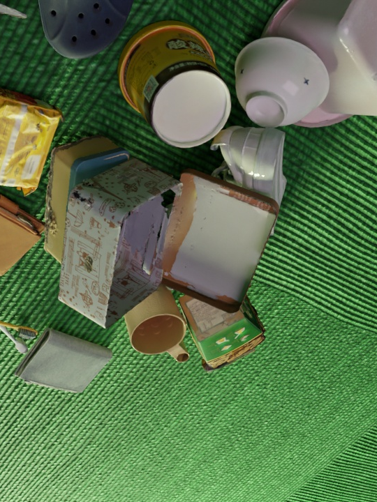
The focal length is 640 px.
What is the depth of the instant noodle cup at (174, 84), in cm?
73.4
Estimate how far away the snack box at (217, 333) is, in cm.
98.1
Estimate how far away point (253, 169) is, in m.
0.804
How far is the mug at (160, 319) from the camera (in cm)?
97.5
